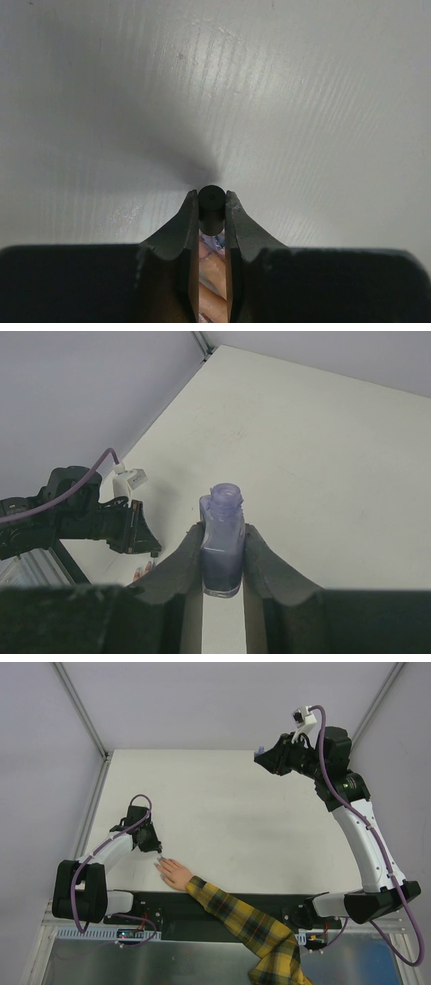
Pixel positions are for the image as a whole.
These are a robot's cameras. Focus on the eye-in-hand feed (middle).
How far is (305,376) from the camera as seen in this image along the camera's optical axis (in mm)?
699

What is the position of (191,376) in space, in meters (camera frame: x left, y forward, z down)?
(0.070, 0.928, -0.349)

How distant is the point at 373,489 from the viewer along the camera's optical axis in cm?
52.4

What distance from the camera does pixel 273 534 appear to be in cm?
56.6

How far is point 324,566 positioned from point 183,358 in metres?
0.729

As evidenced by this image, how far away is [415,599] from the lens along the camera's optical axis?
33 mm

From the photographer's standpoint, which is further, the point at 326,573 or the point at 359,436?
the point at 359,436

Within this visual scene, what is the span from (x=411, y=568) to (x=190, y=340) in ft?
2.694

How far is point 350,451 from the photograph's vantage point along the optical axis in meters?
0.574

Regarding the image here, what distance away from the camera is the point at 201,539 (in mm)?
120

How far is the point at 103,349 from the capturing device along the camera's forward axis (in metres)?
0.760

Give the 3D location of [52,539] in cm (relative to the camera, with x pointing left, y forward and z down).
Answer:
(24.8, 47.4, 7.1)

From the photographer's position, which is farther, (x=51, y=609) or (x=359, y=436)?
(x=359, y=436)

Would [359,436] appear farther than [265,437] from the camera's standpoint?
No

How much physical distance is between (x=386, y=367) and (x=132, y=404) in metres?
0.645

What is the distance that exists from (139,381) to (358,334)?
57.1 centimetres

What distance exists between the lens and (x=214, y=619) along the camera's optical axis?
0.542 metres
